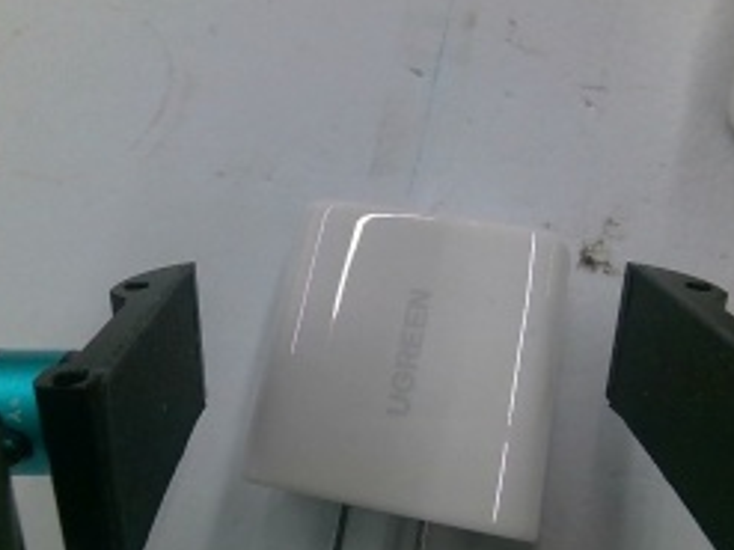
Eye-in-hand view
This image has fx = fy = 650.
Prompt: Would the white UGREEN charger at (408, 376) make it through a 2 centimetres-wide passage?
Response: No

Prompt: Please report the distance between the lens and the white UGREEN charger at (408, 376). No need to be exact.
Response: 4 inches

